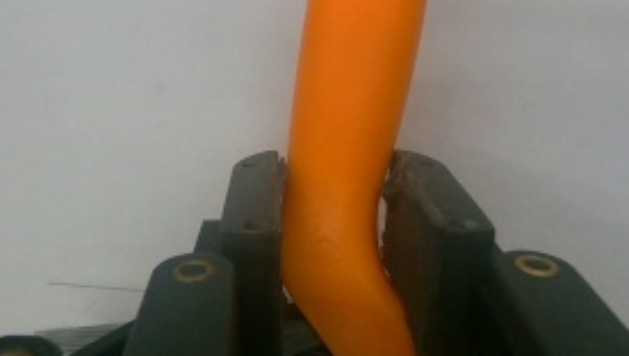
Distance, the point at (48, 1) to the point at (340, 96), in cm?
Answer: 14cm
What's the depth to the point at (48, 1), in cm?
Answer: 17cm
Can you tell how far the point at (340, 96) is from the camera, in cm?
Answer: 8cm
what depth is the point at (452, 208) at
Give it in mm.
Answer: 77mm
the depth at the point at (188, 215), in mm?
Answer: 134mm
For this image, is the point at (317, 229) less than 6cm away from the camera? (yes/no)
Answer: No
